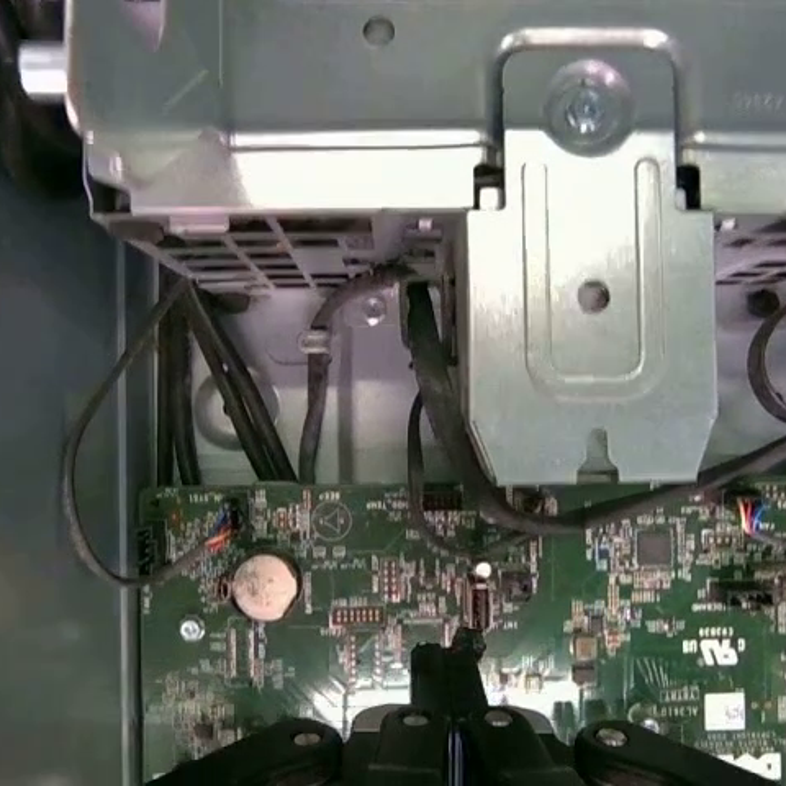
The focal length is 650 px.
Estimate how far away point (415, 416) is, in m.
0.213
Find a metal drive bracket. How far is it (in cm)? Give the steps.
Pixel: (588, 326)
Edges: (466, 256), (713, 253)
Apparent size = sqrt((713 - 466)^2 + (256 - 253)^2) = 247 px
Real size ≈ 4.8 cm
Depth = focal length * real size / apparent size = 650 * 4.8 / 247 = 12.6 cm
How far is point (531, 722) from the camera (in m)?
0.108
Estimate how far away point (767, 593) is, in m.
0.202
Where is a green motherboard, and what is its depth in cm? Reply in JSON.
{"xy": [660, 621], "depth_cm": 20.8}
